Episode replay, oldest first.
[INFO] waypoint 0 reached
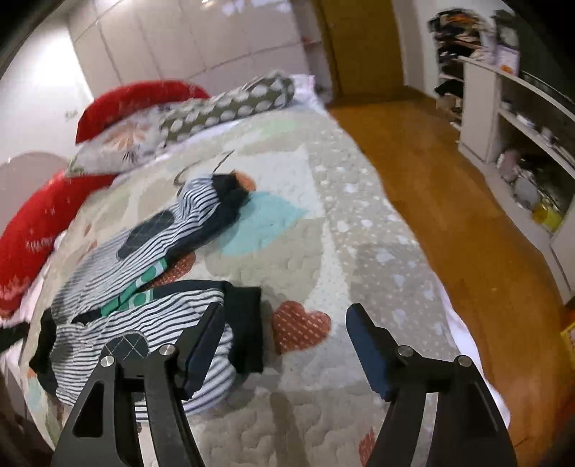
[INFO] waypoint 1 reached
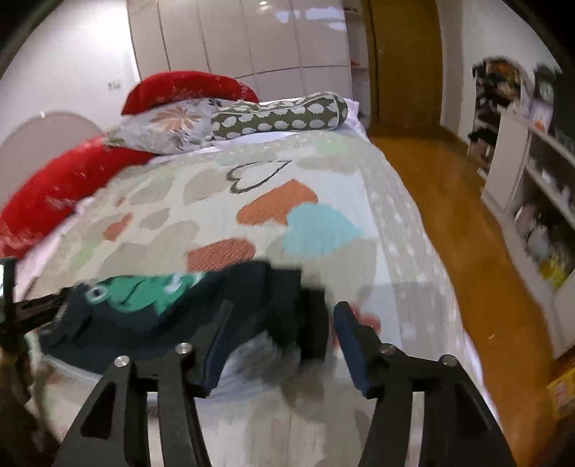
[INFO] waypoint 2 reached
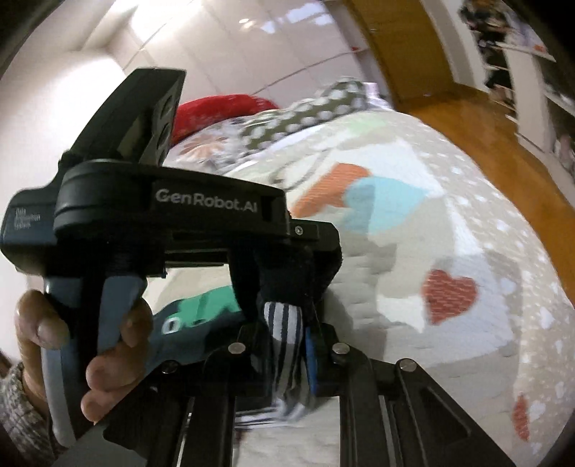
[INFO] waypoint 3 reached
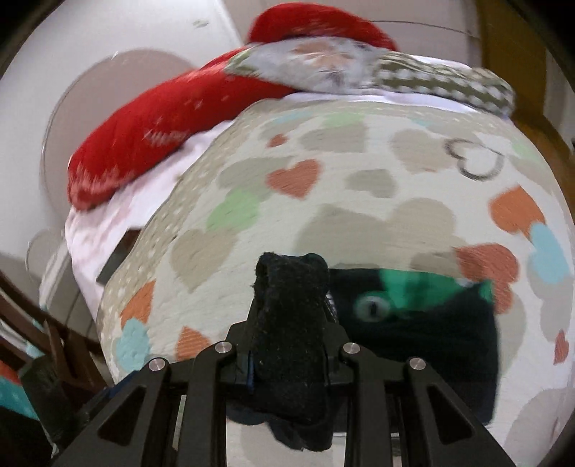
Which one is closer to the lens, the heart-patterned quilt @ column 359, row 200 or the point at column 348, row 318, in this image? The point at column 348, row 318.
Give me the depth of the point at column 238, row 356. 7.5 centimetres.
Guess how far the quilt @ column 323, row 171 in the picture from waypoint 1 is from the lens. 35.1 centimetres.
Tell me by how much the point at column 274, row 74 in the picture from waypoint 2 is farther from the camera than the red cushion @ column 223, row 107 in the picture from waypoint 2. 76.8 centimetres.
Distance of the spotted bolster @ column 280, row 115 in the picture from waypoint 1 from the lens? 54.9 centimetres.
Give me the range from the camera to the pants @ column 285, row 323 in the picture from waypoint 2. 10.0 centimetres.
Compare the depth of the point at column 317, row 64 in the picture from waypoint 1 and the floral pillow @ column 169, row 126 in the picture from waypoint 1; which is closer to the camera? The floral pillow @ column 169, row 126 in the picture from waypoint 1.
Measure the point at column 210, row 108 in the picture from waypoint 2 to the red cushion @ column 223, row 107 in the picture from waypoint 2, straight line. 5.9 centimetres.
